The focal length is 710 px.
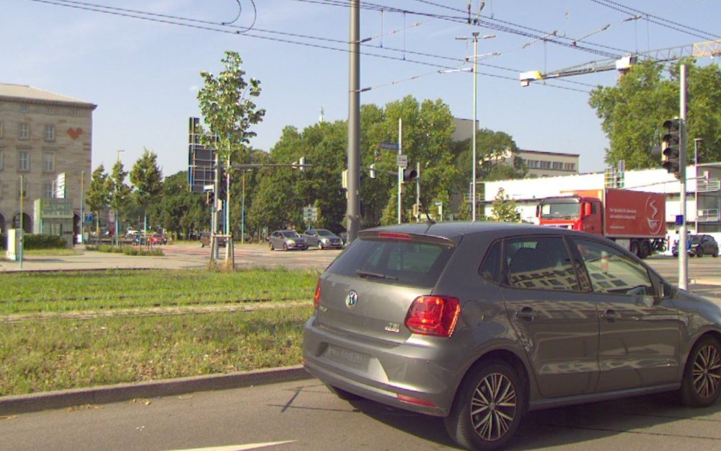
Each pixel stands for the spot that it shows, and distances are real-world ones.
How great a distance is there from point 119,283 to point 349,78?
12.4m

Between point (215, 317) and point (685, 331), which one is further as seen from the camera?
point (215, 317)

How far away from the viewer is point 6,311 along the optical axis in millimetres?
8872

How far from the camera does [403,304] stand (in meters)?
4.60

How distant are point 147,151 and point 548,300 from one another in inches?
1577

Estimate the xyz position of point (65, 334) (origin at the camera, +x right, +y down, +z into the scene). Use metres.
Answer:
(-3.13, 1.12, 7.25)

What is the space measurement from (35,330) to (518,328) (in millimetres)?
5071

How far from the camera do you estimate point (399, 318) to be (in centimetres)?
460

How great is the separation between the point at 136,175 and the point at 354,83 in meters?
22.0

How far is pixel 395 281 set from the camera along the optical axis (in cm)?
466

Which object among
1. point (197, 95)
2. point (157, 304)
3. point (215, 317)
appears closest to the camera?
point (215, 317)

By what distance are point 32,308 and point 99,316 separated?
4.05 feet

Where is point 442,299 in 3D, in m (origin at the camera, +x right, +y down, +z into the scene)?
(0.50, 0.45, 4.59)

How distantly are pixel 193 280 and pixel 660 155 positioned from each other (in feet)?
33.1

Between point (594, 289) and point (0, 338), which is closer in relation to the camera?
point (594, 289)

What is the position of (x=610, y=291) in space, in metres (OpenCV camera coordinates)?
(1.83, 0.47, 5.51)

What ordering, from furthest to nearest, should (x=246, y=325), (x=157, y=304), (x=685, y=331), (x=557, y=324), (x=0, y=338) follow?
1. (x=157, y=304)
2. (x=246, y=325)
3. (x=0, y=338)
4. (x=685, y=331)
5. (x=557, y=324)

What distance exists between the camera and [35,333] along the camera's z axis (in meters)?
7.09

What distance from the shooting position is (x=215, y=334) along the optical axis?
760 centimetres

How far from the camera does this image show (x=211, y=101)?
818 inches

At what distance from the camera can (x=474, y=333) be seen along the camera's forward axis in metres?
4.65

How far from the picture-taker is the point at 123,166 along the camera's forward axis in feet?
159

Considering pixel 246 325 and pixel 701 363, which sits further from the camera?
pixel 246 325
